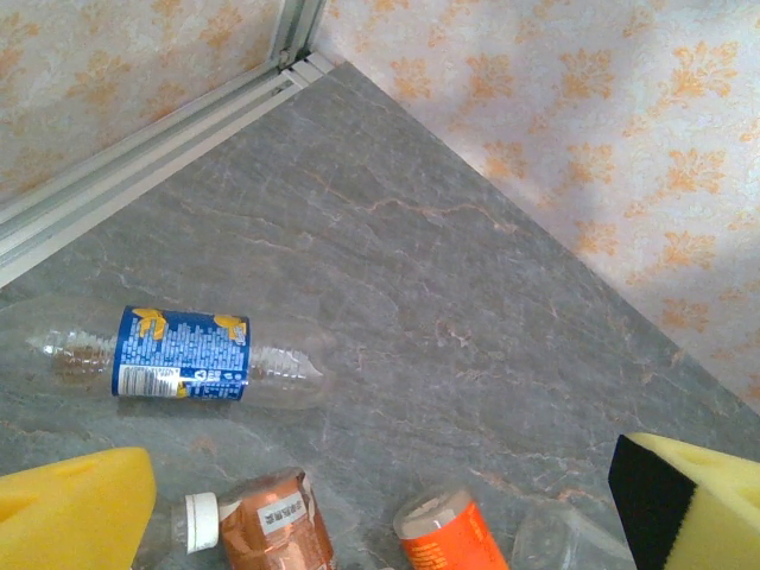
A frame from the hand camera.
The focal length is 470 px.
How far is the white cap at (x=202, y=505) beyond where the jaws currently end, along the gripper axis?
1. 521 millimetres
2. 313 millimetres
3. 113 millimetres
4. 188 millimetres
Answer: 3
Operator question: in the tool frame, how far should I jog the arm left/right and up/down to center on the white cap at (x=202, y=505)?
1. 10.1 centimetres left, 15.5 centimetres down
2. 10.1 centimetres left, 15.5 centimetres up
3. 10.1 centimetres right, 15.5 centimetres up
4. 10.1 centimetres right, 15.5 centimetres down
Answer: 1
